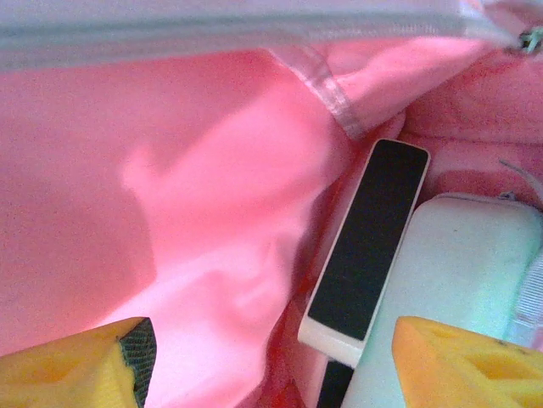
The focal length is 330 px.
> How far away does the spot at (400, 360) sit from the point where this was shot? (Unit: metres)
Around 0.089 metres.
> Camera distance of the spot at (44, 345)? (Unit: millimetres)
73 millimetres, roughly.
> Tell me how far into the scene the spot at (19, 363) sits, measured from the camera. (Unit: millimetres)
Estimated at 67 millimetres.
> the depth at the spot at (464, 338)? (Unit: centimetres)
It's about 7.5 centimetres away.
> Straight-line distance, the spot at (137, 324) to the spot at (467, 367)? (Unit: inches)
I get 3.0 inches.
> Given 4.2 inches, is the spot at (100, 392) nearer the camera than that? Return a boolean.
True
